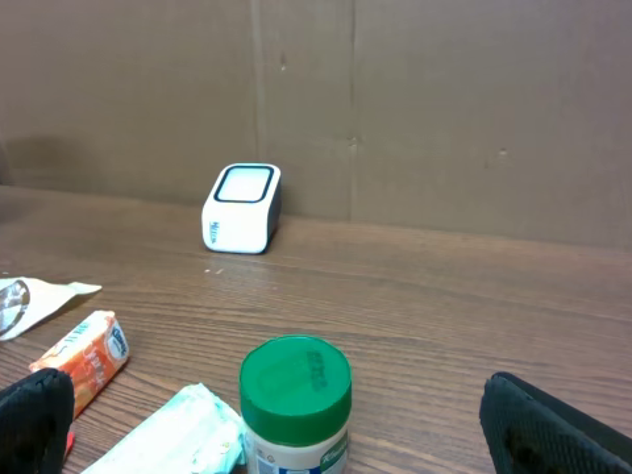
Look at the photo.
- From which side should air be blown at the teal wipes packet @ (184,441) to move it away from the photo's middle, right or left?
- Right
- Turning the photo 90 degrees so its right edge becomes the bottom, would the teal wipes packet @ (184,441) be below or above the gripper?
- Above
